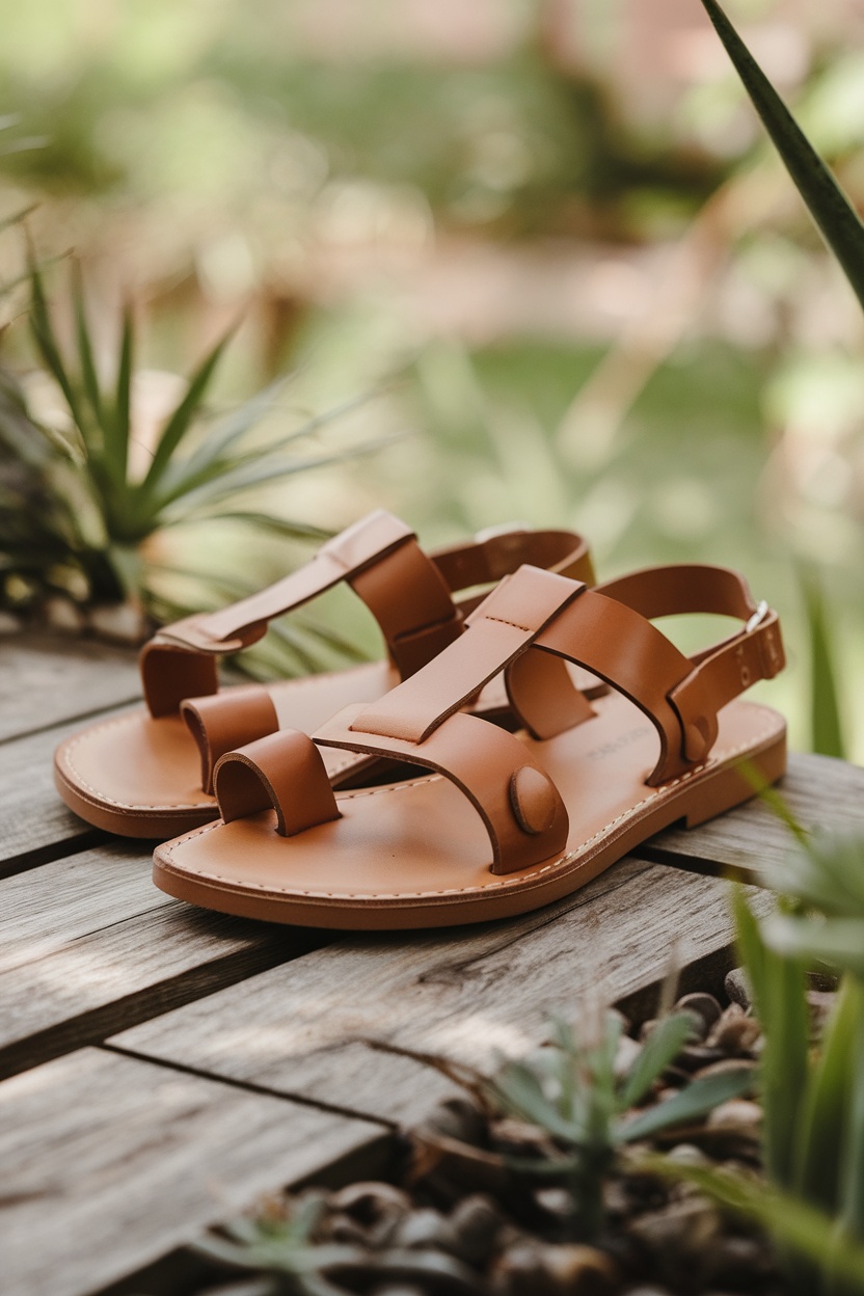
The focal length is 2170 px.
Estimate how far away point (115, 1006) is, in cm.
75.7
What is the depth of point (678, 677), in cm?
86.2
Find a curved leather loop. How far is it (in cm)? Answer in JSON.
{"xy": [478, 777], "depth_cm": 79.2}
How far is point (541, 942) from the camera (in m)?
0.797
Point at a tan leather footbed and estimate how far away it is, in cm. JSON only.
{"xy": [450, 839], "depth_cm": 83.7}
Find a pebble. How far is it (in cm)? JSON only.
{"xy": [679, 1227], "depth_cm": 63.3}
